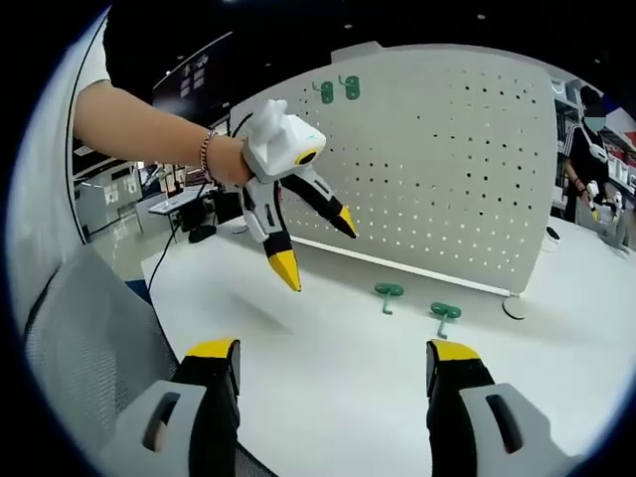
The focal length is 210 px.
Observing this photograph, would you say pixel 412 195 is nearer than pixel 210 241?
Yes

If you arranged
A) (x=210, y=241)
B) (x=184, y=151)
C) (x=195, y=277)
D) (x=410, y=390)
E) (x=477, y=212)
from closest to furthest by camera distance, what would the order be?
(x=410, y=390) < (x=184, y=151) < (x=477, y=212) < (x=195, y=277) < (x=210, y=241)

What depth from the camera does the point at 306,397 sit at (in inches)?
6.54

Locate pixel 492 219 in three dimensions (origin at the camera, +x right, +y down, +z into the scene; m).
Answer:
(0.235, -0.037, 0.237)

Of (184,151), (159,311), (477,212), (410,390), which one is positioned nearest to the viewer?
(410,390)

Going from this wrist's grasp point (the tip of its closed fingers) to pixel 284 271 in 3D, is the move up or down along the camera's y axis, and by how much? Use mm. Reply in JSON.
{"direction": "up", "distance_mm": 26}

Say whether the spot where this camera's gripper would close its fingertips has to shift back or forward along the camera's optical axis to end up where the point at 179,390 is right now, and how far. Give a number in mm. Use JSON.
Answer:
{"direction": "back", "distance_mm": 77}

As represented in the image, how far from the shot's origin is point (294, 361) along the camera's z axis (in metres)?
0.209

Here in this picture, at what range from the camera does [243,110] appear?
1.437 ft

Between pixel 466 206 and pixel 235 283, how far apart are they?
15.98 inches

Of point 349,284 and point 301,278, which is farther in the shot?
point 301,278

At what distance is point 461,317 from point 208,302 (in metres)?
0.395

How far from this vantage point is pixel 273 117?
0.167 metres

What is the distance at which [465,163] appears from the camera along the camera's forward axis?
23.3 cm

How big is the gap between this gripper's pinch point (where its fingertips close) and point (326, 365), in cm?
10.9

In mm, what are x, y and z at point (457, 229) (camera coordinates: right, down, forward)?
(194, -24, 278)

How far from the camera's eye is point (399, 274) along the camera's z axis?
13.78 inches

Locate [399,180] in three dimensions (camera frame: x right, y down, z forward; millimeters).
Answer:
(109, -100, 304)

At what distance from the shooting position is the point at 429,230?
30.7 cm

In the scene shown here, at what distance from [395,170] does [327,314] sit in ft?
0.776

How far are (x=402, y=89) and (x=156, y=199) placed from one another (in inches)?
179.25

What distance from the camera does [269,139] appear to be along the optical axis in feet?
0.599

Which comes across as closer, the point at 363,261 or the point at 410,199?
the point at 410,199

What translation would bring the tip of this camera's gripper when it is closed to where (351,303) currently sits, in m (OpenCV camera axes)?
(0.020, 0.030, 0.169)

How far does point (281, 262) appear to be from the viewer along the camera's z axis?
0.217 metres

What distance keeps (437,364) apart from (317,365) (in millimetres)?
160

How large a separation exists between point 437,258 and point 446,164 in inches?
6.01
